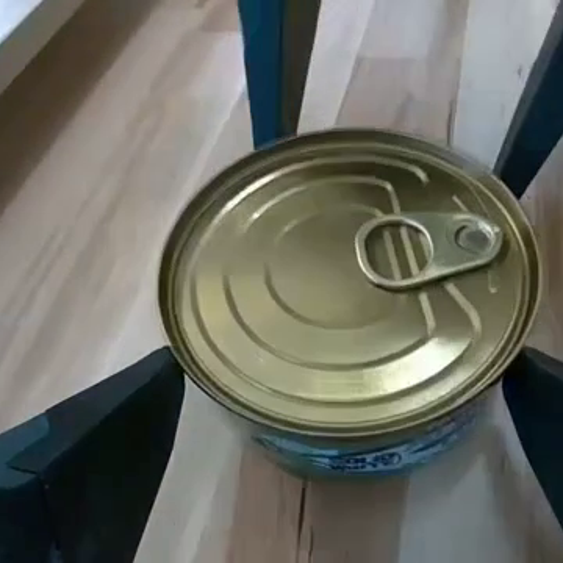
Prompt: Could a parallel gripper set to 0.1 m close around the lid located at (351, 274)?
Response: yes

